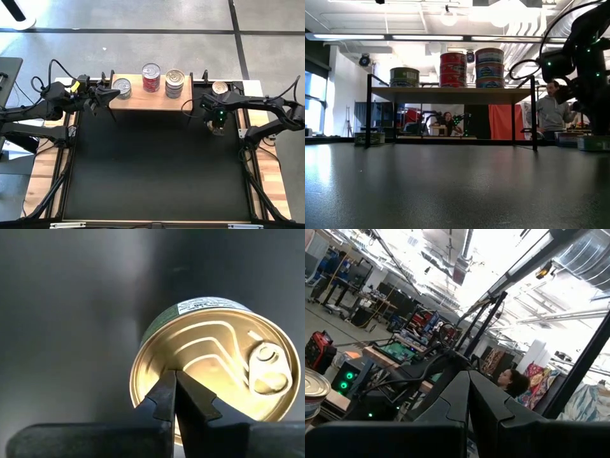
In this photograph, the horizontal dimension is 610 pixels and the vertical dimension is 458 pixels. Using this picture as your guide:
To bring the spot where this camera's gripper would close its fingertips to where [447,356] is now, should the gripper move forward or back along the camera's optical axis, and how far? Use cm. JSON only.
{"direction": "forward", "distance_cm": 52.1}

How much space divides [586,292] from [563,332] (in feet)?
4.339

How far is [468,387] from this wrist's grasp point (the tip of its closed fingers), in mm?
27

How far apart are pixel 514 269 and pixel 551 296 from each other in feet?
5.300

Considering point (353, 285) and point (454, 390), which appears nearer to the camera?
point (454, 390)

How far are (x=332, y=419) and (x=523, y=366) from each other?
14.610 ft

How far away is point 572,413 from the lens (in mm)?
2769

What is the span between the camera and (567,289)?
3.384 meters

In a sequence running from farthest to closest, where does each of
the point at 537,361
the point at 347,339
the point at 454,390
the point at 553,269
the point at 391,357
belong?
the point at 537,361
the point at 347,339
the point at 553,269
the point at 391,357
the point at 454,390

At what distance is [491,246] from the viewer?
334.8cm

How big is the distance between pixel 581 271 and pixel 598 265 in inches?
6.22

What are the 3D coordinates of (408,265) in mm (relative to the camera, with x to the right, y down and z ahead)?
(-1182, -1877, 4896)

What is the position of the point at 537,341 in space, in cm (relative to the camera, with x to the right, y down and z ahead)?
(173.9, -4.7, 455.0)

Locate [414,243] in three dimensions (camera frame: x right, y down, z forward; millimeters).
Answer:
(-1006, -2305, 4712)

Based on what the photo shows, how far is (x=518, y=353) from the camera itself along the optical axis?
499.9 centimetres

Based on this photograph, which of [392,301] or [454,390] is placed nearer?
[454,390]

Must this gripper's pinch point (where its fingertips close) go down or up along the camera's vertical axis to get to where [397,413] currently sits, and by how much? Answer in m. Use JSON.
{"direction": "down", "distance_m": 0.158}

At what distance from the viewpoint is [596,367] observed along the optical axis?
3.712 metres

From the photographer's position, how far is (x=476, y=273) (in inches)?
178.05

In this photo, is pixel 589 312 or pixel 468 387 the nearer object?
pixel 468 387

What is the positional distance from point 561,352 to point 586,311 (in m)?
1.186

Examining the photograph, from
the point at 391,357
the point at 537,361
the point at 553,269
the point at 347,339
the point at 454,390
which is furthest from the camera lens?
the point at 537,361

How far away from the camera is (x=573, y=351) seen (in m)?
4.073

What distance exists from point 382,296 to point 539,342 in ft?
12.414

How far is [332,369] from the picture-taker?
2.582m

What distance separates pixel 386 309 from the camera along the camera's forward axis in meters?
4.925

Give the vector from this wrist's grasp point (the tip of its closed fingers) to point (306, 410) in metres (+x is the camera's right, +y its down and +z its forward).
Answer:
(-0.239, 0.083, 0.197)
